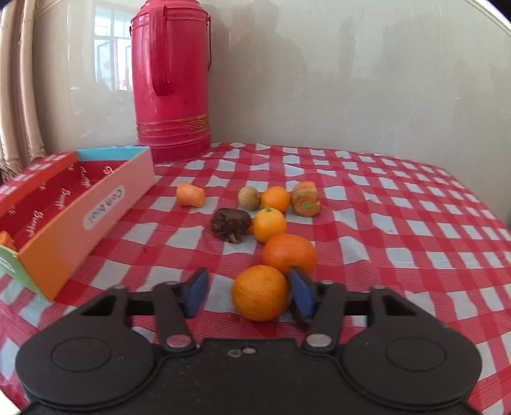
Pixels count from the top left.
What's the minimum gripper opening that fits around the dark brown fruit at column 229, row 223 (centimeters)? 3.7 cm.
Which is the more faraway one, the dark brown fruit at column 229, row 223 or the tall red thermos? The tall red thermos.
Of the box and the pale round fruit at column 249, row 198, which sits deeper in the scene? The pale round fruit.
